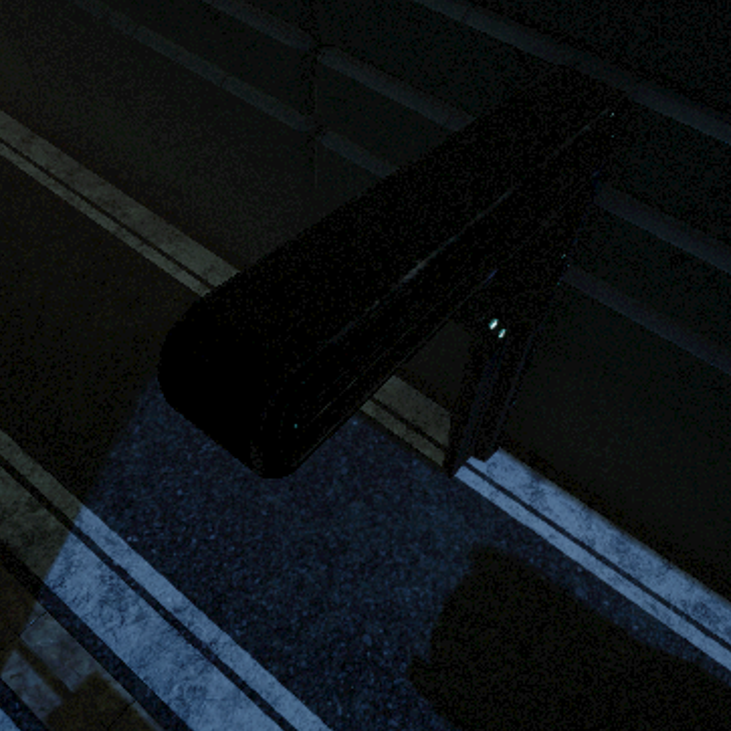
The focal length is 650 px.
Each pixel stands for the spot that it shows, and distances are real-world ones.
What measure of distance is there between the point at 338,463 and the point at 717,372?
14.6 feet

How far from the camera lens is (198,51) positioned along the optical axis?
731cm

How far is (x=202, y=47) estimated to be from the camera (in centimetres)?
722

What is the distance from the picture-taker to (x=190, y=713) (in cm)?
648

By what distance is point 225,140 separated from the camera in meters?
8.39

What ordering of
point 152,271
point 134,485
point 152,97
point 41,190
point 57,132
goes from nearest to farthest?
1. point 134,485
2. point 152,97
3. point 152,271
4. point 41,190
5. point 57,132

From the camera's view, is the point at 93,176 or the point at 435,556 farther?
the point at 93,176

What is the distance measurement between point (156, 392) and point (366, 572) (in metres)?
3.43

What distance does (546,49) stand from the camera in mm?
4581

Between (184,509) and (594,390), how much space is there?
15.2 feet

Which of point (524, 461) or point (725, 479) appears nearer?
point (725, 479)

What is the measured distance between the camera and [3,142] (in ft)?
37.5

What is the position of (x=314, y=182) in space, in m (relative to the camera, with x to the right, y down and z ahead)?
(-0.59, -2.20, 7.72)

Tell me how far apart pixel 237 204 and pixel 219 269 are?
1.15 m

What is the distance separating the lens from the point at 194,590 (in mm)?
7104

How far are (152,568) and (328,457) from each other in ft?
6.91

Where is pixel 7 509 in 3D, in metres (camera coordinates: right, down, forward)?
(-3.64, 1.44, 7.58)

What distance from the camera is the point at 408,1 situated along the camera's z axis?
5.08 metres

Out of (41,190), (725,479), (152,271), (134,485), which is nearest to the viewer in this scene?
(725,479)

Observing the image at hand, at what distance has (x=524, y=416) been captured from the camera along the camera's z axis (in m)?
7.79

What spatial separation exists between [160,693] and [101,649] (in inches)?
28.2

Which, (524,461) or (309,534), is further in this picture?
(524,461)

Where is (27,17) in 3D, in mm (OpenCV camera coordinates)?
(-4621, -4863, 9338)
